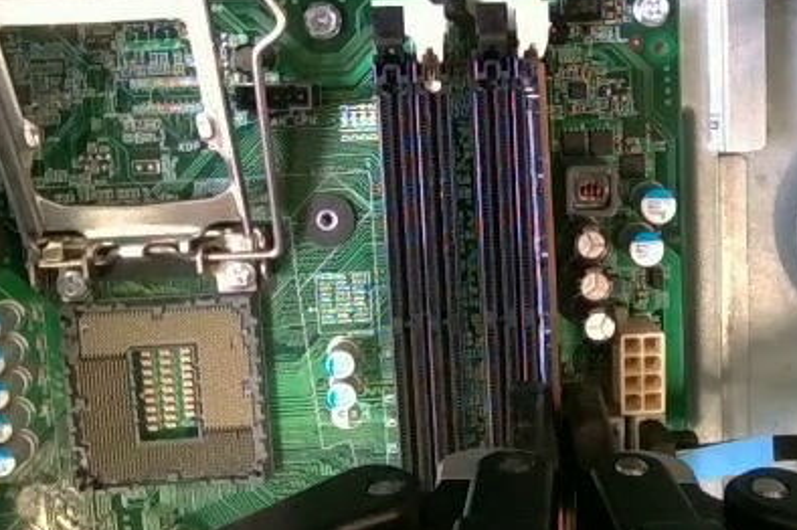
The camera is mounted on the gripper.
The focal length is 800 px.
Prompt: In the image, going from the open processor socket near (158,375) to the ram near (541,253), is the direction up or down?
Response: up

Prompt: Looking at this image, is the open processor socket near (158,375) narrow enough for a gripper whose fingers open to 7 cm? Return a boolean.
Response: true

Prompt: Which direction, right or left, would a robot push the ram near (541,253) to get it to the open processor socket near (158,375)?
Response: left

